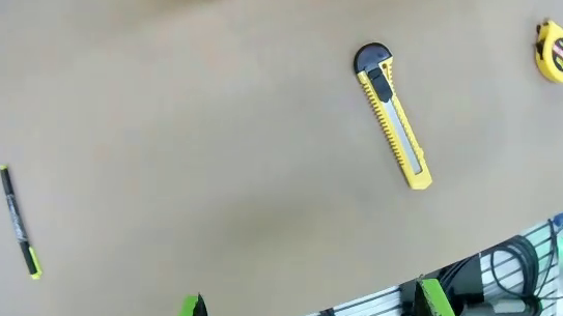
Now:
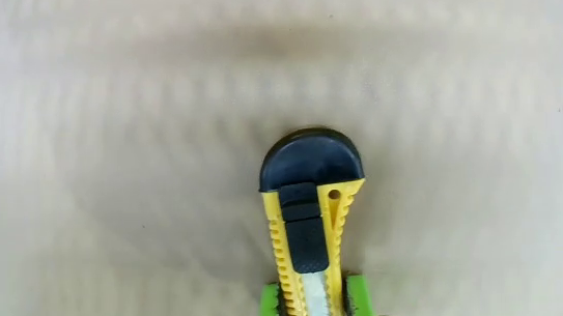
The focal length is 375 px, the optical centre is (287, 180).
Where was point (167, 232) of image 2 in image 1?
[338, 103]
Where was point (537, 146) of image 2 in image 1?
[466, 22]
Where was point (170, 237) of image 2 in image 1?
[340, 105]
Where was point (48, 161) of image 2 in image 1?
[270, 91]
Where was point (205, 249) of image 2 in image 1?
[357, 105]
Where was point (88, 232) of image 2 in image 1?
[299, 119]
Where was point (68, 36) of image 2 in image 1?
[270, 32]
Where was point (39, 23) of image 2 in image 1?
[250, 30]
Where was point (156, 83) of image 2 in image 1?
[317, 41]
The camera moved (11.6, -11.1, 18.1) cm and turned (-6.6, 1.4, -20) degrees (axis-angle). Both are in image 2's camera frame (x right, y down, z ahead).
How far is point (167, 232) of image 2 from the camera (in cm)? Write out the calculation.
In image 1: (338, 103)
Lens distortion: small
Corrected for the turn = (338, 103) rotated by (6.6, -1.4, 20) degrees = (362, 79)
Parallax in x = 362 - 167 = 195 px
Pixels from centre = 362 - 287 = 75 px
Depth = (focal length * move right - pixels from centre * move ahead) / parallax = (375 * 11.6 - 75 * 18.1) / 195 = (4350 - 1357.5) / 195 = 2992.5 / 195 = 15.3 cm
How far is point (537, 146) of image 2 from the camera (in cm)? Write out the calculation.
In image 1: (466, 22)
Lens distortion: too large to triangulate
Estimated depth ~ 13.3 cm
